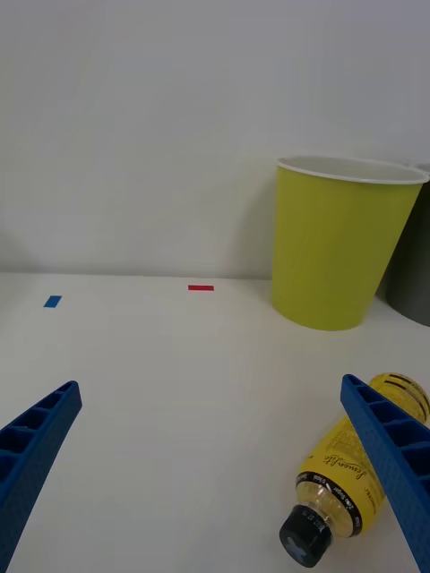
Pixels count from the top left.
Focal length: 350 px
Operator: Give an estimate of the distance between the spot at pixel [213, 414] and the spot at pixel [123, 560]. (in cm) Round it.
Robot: approximately 15 centimetres
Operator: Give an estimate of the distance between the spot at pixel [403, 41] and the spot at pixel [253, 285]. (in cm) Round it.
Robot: approximately 43 centimetres
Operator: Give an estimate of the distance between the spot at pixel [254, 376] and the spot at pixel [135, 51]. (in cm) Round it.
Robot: approximately 48 centimetres
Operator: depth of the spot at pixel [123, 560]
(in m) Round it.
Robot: approximately 0.25 metres
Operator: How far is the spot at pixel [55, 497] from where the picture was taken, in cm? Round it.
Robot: approximately 29 centimetres
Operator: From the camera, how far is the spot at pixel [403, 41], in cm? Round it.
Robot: approximately 51 centimetres
